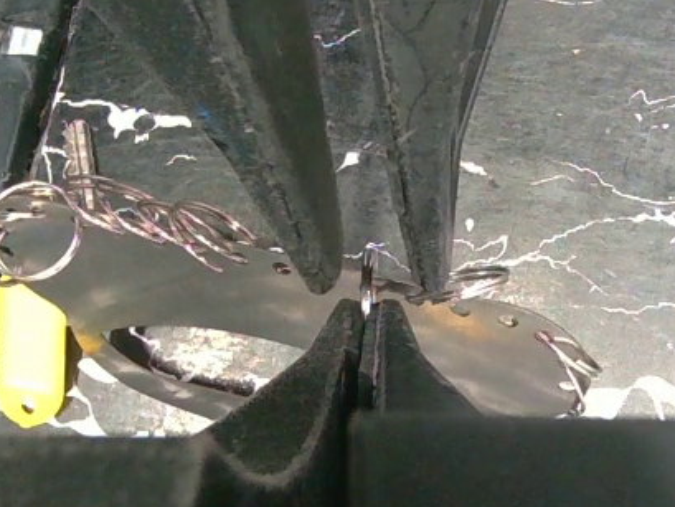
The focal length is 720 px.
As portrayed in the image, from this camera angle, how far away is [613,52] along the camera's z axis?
0.740 feet

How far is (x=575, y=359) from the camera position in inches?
6.57

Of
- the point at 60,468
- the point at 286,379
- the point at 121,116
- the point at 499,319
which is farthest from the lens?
the point at 121,116

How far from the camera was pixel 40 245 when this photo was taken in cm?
17.6

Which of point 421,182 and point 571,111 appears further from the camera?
point 571,111

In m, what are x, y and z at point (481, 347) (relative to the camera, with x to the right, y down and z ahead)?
(0.034, 0.022, 0.166)

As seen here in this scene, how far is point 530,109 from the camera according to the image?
225 millimetres

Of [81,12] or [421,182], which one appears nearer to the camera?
[421,182]

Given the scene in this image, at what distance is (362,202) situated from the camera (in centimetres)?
22.6

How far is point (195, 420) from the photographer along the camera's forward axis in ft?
0.731

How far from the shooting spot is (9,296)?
0.720 feet

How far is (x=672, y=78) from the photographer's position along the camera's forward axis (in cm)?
22.3

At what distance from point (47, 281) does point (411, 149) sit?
115 mm

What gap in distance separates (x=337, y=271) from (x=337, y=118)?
0.339 feet

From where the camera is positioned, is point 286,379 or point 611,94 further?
point 611,94

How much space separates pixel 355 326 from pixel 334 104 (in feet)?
0.391

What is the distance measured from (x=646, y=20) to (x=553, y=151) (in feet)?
0.181

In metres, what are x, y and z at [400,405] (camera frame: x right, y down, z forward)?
(0.008, 0.018, 0.088)

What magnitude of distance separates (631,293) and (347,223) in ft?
0.301

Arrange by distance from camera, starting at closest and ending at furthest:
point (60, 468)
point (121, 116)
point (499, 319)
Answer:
point (60, 468)
point (499, 319)
point (121, 116)

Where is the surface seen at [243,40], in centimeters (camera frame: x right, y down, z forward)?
(-1.2, -2.9, 9.7)

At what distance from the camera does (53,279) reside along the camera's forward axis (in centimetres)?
18.2

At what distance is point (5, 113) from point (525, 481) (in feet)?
0.799
